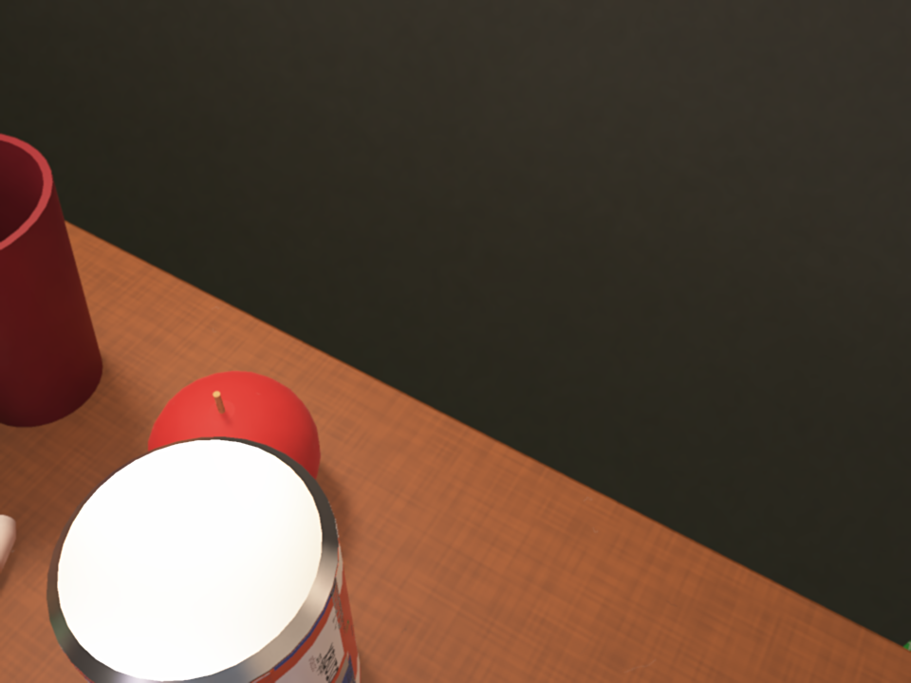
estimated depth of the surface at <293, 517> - 23 cm
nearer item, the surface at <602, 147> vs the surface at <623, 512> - the surface at <623, 512>
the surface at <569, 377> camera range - 90 cm
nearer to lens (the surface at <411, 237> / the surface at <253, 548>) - the surface at <253, 548>
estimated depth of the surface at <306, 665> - 23 cm
